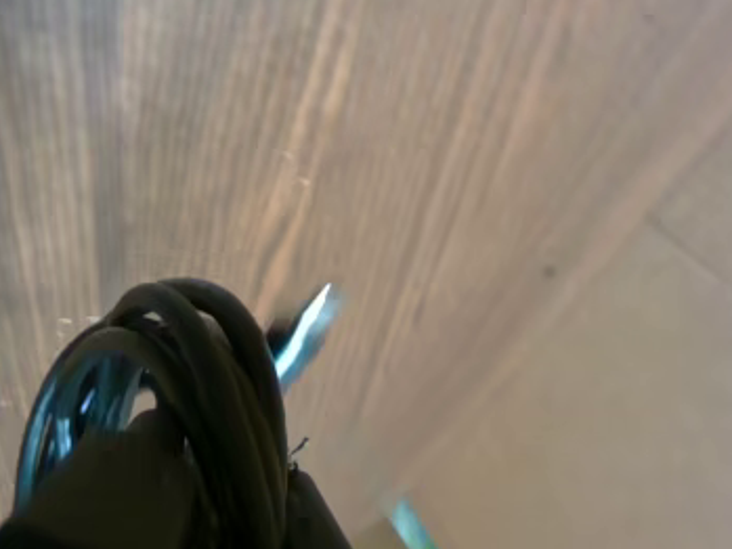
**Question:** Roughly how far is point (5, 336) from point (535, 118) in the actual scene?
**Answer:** 23.5 centimeters

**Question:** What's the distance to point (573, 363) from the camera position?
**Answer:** 71.2 centimeters

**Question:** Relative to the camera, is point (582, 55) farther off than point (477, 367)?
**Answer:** No

